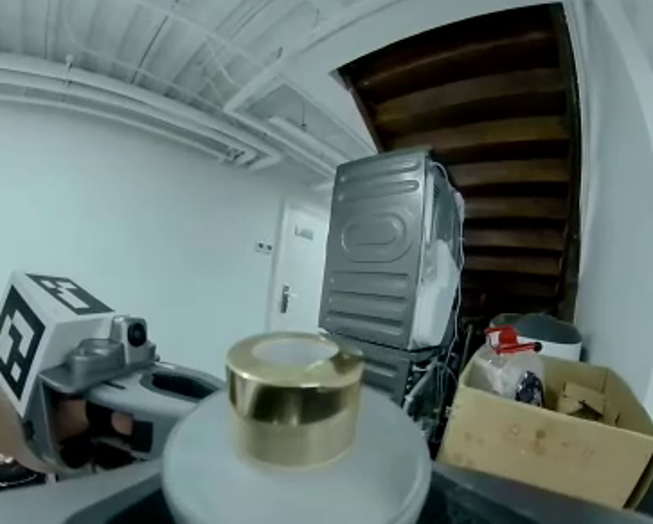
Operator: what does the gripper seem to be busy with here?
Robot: handling a roll of gold tape
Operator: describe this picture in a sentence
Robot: a wide-angle view of a white-walled room with a shiny gold tape roll on a pale round surface up front, stacked grey metal appliances and a cardboard box behind it, and the underside of wooden stairs above.
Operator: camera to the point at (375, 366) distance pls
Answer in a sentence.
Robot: The camera is separated from the point at (375, 366) by 1.08 meters.
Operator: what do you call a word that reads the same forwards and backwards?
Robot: a palindrome
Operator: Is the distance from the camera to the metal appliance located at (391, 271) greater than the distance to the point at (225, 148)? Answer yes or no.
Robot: no
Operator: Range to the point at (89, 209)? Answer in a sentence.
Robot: The z-distance from the camera to the point at (89, 209) is 1.65 meters.
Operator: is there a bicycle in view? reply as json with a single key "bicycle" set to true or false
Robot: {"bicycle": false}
